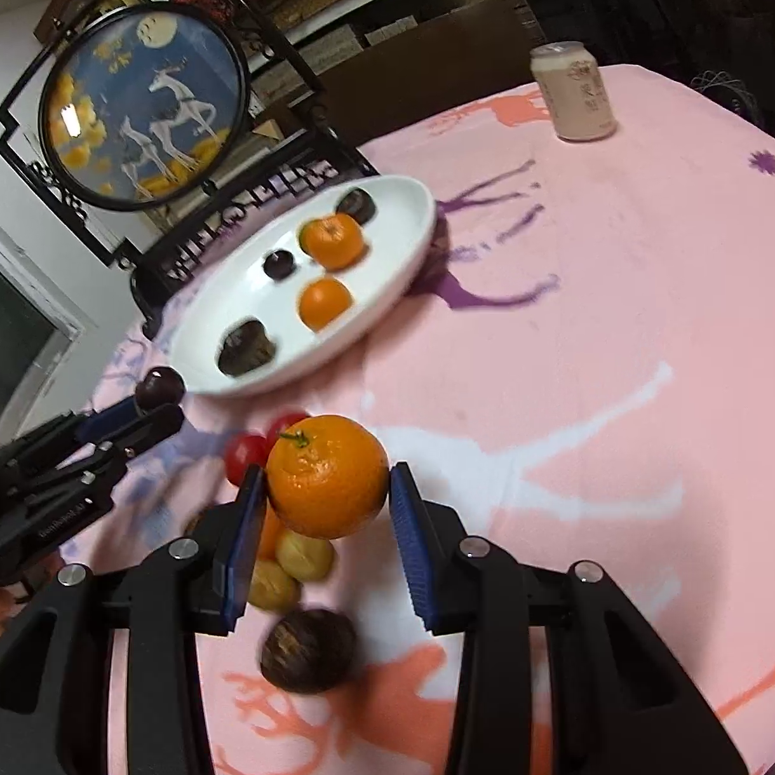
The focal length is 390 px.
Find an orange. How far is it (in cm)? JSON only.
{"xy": [327, 469], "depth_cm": 11.0}
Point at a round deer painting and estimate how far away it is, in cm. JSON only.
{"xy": [143, 102], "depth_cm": 37.2}
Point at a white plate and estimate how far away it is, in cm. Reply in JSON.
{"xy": [239, 291], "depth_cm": 39.1}
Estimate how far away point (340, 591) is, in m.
0.149
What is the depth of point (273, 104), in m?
1.014
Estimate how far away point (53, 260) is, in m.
1.103
